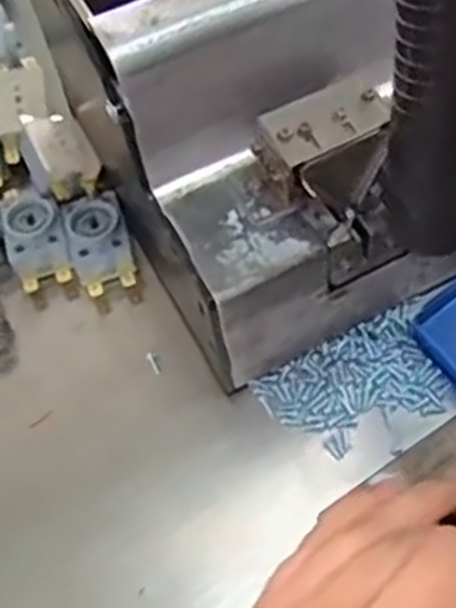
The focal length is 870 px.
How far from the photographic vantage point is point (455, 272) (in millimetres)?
385

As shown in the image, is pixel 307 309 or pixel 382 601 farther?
pixel 307 309

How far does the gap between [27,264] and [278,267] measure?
0.467 ft

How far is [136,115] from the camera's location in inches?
11.62

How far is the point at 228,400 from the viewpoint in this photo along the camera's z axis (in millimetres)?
373

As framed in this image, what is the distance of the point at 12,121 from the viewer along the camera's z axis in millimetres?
434

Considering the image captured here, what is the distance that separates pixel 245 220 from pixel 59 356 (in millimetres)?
125

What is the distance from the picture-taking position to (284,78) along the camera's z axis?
32.4 centimetres

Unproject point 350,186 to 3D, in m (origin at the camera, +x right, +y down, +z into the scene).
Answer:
(0.044, -0.042, 0.311)

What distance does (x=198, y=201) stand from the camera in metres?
0.323

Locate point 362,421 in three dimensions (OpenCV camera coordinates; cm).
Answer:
(5.5, 4.7, 35.7)

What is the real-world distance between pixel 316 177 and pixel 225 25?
6.2 centimetres

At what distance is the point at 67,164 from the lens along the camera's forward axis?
407mm

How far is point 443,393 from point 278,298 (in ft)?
0.285

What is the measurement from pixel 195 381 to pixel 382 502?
0.109m

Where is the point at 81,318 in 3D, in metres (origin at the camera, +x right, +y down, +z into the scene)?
(-0.065, 0.006, 0.403)

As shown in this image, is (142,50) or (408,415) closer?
(142,50)

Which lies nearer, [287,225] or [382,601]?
[382,601]

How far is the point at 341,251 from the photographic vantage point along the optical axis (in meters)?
0.319

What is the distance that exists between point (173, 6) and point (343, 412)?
6.84 inches

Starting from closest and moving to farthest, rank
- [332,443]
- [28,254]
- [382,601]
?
[382,601]
[332,443]
[28,254]

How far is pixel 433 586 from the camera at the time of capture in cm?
23.5

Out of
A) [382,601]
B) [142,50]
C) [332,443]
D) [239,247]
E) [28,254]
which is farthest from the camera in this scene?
[28,254]
